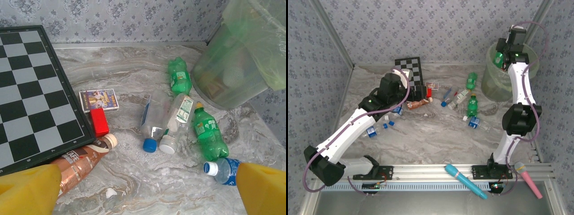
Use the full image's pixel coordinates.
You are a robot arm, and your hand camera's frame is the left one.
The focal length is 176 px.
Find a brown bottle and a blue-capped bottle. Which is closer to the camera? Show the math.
Brown bottle: pixel (78, 166), depth: about 30.5 cm
Blue-capped bottle: pixel (221, 170), depth: about 41.0 cm
Compare the depths: 30.5 < 41.0
Answer: brown bottle
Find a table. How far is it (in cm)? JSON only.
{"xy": [134, 179], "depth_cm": 37.8}
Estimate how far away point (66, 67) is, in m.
0.473
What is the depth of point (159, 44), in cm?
66.4
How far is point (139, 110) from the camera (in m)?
0.478
